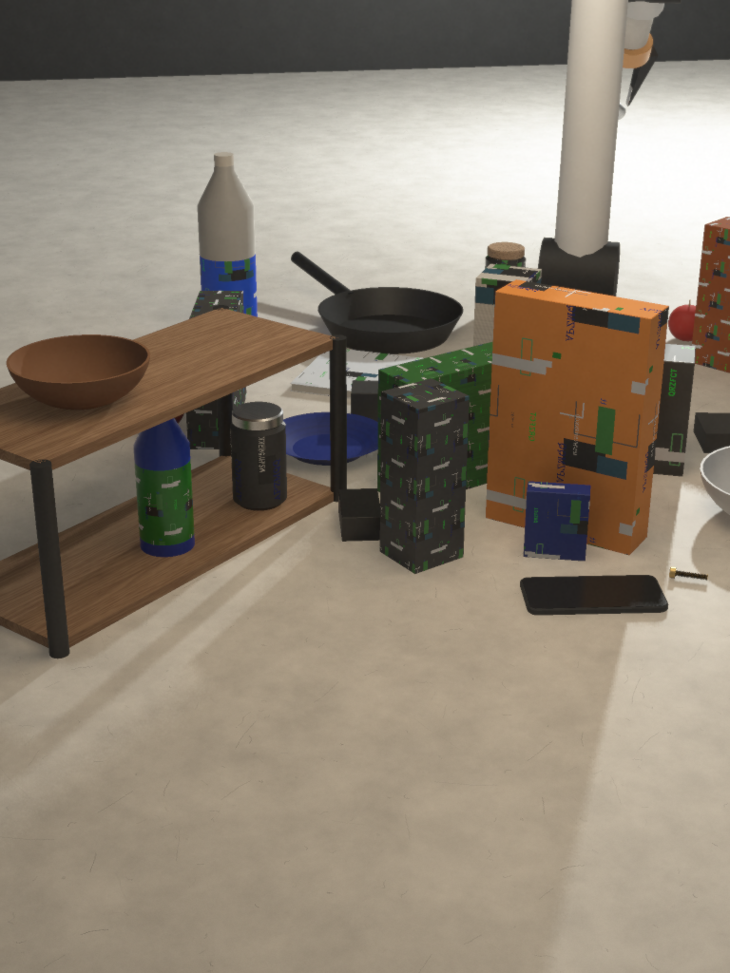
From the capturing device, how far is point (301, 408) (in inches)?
82.97

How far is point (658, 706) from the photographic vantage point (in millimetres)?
1409

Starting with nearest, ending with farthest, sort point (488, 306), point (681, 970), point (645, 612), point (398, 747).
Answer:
point (681, 970) < point (398, 747) < point (645, 612) < point (488, 306)

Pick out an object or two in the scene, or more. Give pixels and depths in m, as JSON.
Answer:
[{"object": "pan", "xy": [384, 314], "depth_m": 2.484}, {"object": "phone", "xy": [593, 595], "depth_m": 1.591}]

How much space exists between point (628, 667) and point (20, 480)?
84.4 cm

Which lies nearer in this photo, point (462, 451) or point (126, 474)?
point (462, 451)

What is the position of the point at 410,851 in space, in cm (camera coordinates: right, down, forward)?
(3.8, 30.5, 121.1)

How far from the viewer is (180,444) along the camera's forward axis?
63.71 inches

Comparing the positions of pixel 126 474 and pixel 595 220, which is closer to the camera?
pixel 126 474

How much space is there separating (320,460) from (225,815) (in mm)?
712

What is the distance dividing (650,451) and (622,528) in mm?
95

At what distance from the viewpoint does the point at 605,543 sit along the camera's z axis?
67.09 inches

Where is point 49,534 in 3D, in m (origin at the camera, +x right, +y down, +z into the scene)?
(-0.310, 0.047, 1.425)

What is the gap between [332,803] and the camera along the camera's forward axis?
4.166ft

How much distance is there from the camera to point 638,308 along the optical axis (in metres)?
1.603

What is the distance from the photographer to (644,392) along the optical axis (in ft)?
5.274

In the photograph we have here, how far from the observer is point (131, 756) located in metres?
1.331

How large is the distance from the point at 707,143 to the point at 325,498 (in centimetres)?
237.3
